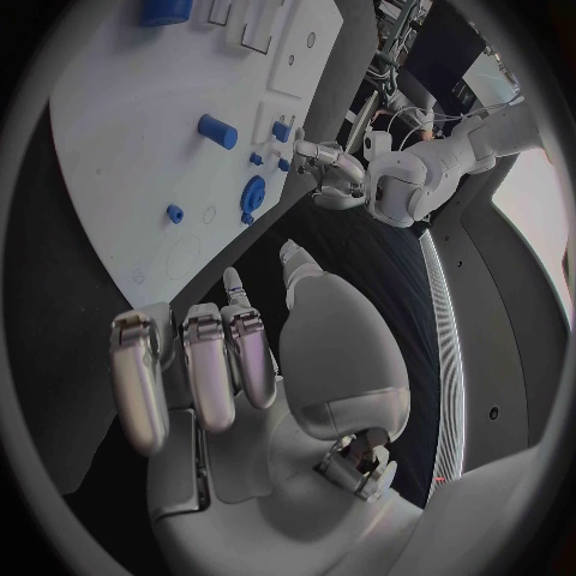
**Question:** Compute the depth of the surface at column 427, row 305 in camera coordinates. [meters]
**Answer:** The image puts the surface at column 427, row 305 at a depth of 1.43 metres.

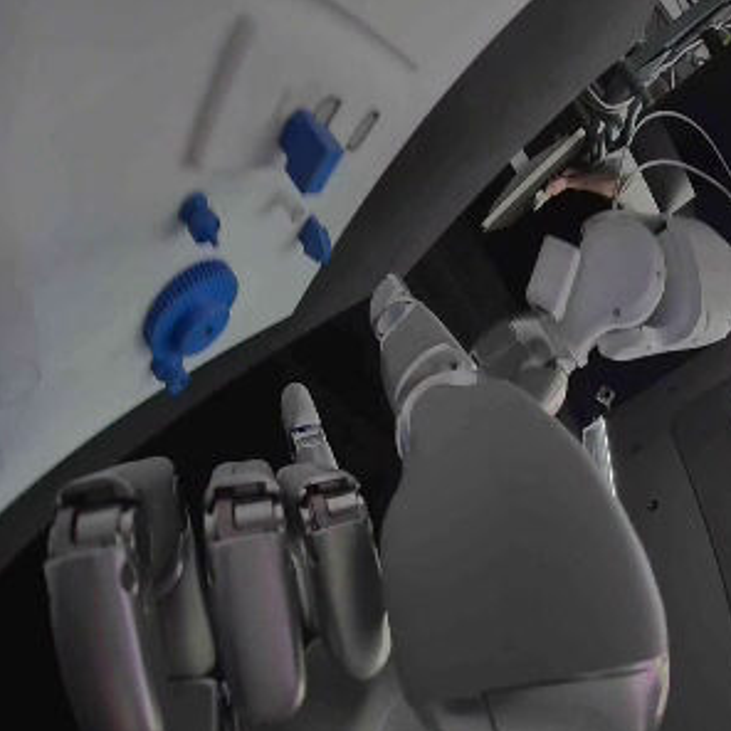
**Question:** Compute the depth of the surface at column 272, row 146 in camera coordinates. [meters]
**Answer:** The image puts the surface at column 272, row 146 at a depth of 0.14 metres.

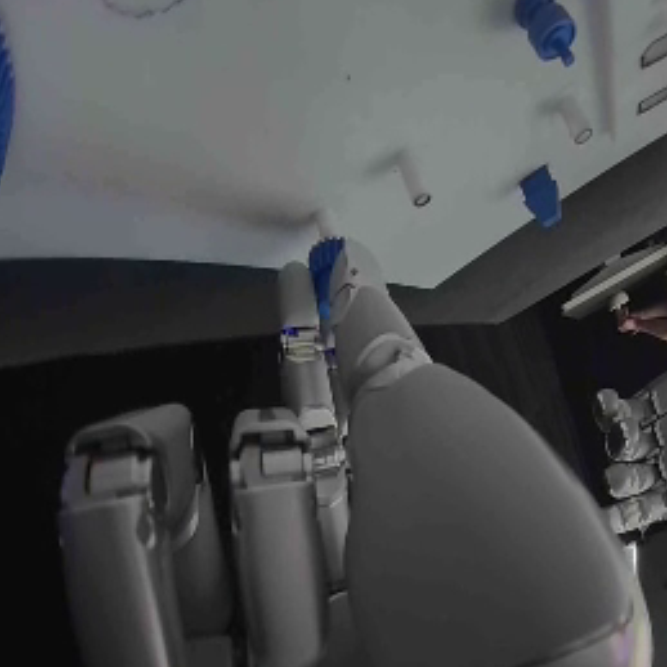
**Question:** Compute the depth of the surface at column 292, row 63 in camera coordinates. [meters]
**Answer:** The image puts the surface at column 292, row 63 at a depth of 0.08 metres.

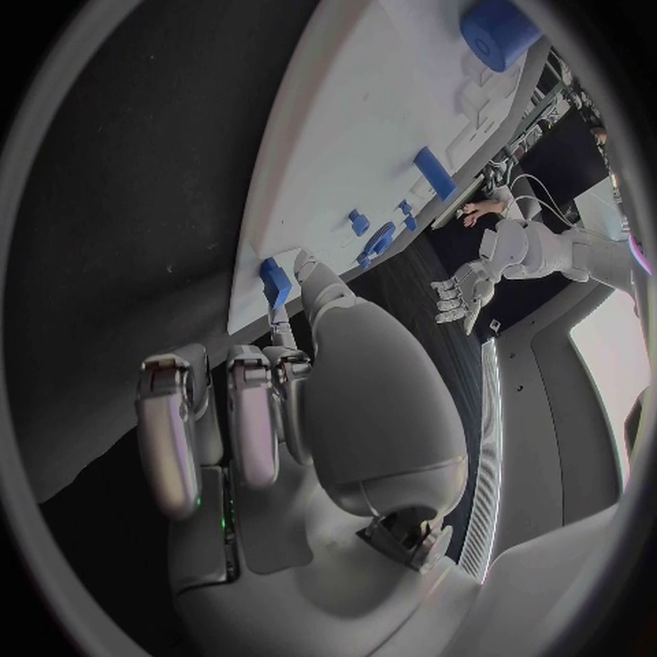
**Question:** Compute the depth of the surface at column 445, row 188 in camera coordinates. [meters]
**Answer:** The image puts the surface at column 445, row 188 at a depth of 0.11 metres.

